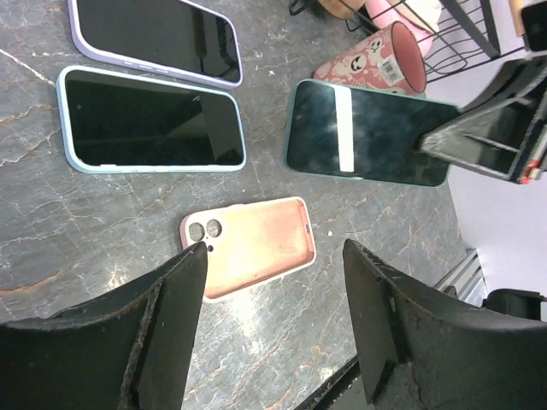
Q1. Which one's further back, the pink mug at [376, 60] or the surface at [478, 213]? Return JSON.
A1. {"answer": "surface at [478, 213]"}

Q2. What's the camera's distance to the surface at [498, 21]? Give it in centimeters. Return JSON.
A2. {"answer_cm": 66.6}

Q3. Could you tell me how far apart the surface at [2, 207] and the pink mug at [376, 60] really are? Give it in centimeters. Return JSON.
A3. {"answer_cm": 35.8}

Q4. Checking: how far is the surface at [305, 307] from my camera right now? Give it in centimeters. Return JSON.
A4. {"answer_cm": 35.9}

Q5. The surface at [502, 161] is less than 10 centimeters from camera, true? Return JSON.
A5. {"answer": false}

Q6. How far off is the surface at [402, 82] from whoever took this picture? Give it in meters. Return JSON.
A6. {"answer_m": 0.363}

